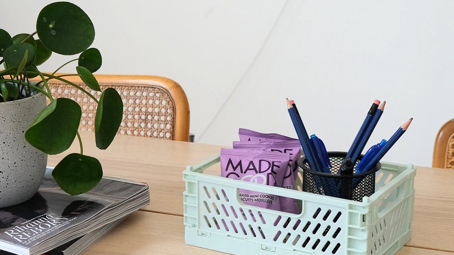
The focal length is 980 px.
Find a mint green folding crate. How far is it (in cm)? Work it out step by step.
Location: (306, 231)
Endpoints: (184, 215), (410, 229)
Span in the image = √((410 - 184)² + (229 - 215)²) = 226 px
Actual span ≈ 25.0 cm
Depth = focal length × actual span / span in the image = 980 × 25.0 / 226 = 108.4 cm
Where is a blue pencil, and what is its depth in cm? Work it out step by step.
Location: (358, 141)
Endpoints: (344, 173), (377, 100)
Span in the image = √((377 - 344)² + (173 - 100)²) = 80 px
Actual span ≈ 9.2 cm
Depth = focal length × actual span / span in the image = 980 × 9.2 / 80 = 112.7 cm
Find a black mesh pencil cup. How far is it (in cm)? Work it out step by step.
Location: (337, 180)
Endpoints: (302, 175), (374, 184)
Span in the image = √((374 - 302)² + (184 - 175)²) = 73 px
Actual span ≈ 8.1 cm
Depth = focal length × actual span / span in the image = 980 × 8.1 / 73 = 108.7 cm
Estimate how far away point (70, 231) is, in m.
1.11
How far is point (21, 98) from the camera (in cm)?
118.2
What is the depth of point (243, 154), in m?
1.14
